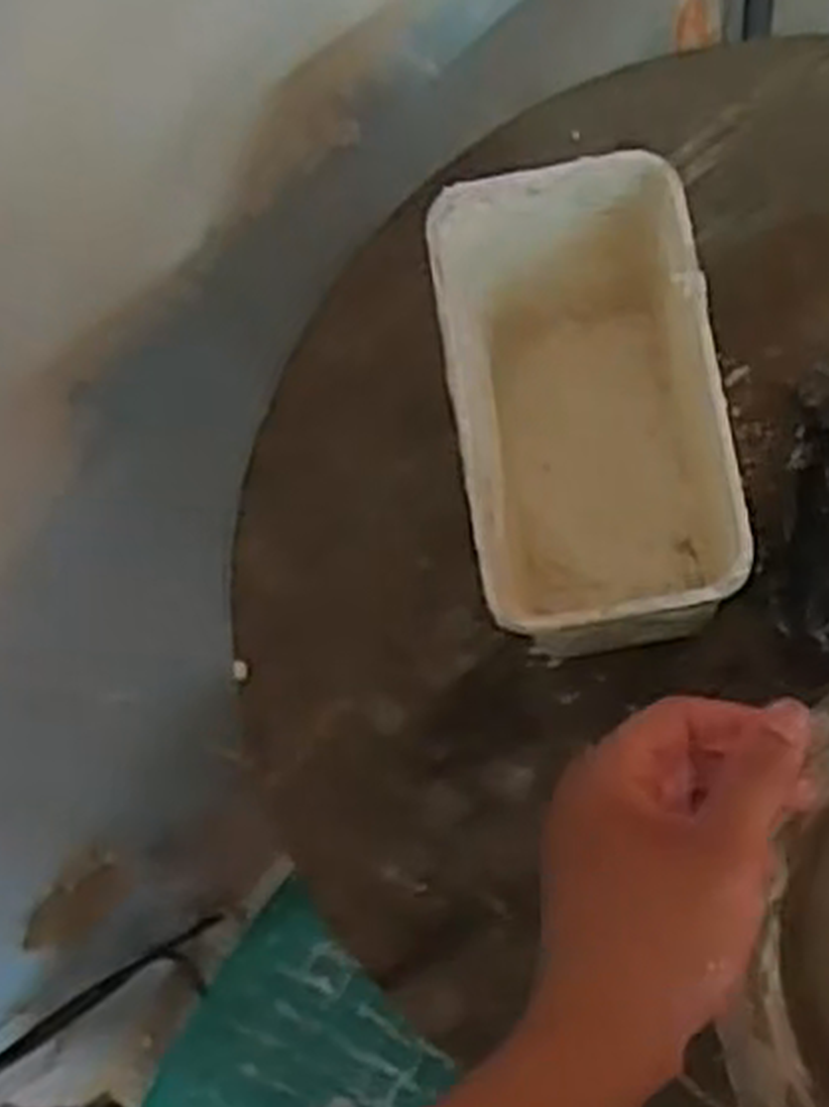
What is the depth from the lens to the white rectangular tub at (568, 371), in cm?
62.6
